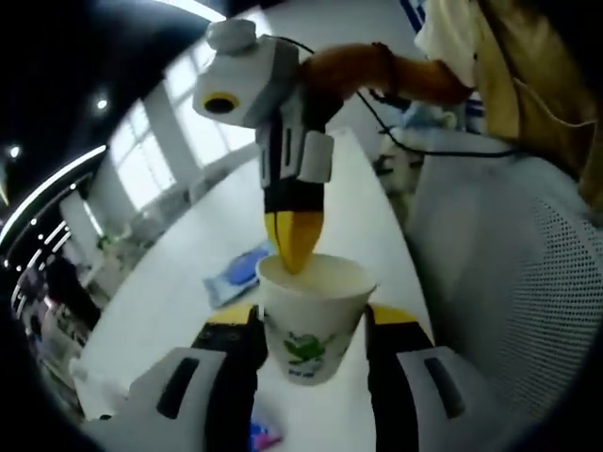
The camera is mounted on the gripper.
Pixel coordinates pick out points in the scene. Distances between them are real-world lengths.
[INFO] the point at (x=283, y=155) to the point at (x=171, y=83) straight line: 324 cm.
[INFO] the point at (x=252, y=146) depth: 236 cm.
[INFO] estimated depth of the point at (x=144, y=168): 264 cm.
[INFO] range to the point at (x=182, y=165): 256 cm.
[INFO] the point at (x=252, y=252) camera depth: 44 cm.
